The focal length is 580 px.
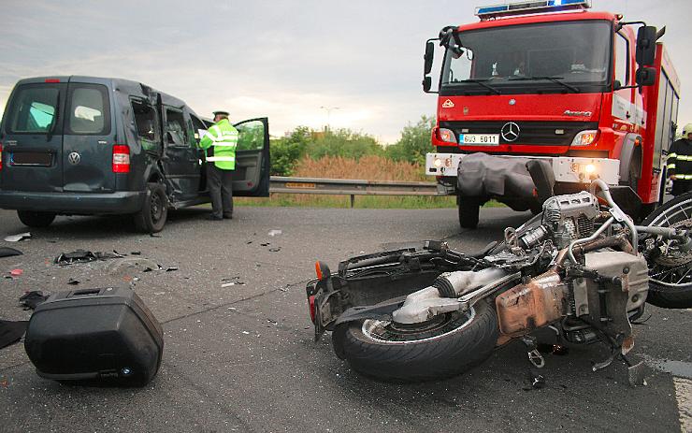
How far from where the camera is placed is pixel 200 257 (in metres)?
6.38

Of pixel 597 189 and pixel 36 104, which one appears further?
pixel 36 104

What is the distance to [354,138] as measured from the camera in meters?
22.5

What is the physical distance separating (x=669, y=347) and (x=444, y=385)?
166cm

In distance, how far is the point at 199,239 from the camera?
7.56 m

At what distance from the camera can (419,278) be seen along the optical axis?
355cm

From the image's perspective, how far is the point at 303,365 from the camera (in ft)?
10.9

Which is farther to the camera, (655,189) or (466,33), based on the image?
(655,189)

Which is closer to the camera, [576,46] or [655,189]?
[576,46]

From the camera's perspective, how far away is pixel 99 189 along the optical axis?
7.09 m

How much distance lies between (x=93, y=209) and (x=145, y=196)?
2.35 ft

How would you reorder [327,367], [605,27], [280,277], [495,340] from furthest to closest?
[605,27] > [280,277] > [327,367] > [495,340]

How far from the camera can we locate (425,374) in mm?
2623

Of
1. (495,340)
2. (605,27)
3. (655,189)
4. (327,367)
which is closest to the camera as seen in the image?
(495,340)

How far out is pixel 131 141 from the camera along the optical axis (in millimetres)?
7234

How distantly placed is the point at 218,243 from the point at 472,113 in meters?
3.63

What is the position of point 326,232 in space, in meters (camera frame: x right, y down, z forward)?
(-0.28, 0.23, 8.48)

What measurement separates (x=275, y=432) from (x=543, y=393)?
1372 millimetres

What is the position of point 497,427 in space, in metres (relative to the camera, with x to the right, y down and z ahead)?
(0.67, 0.93, 2.57)

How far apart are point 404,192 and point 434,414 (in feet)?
38.2

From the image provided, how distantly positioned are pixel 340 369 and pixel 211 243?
4.40m

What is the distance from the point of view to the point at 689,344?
373cm

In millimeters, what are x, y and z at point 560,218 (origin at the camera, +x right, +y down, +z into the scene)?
(1205, 11, 3266)
